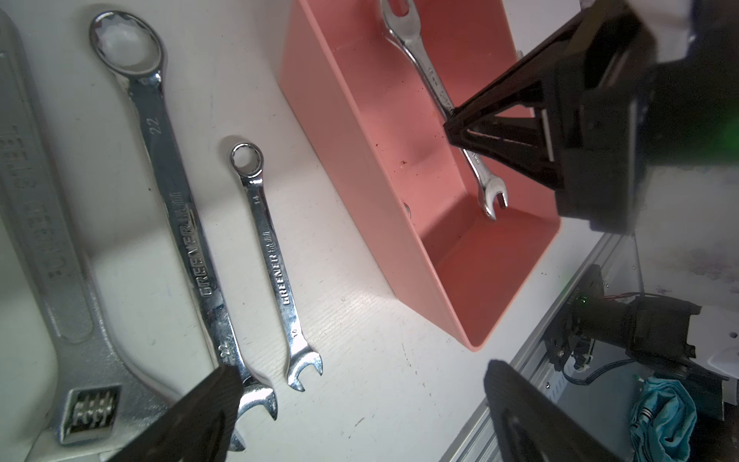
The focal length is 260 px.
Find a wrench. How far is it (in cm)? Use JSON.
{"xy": [304, 357], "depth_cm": 20.0}
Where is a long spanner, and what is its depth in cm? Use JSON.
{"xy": [127, 44], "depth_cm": 14.5}
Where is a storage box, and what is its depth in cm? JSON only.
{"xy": [458, 262], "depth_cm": 26.1}
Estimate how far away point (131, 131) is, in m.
0.148
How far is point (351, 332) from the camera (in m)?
0.224
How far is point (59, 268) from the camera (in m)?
0.132
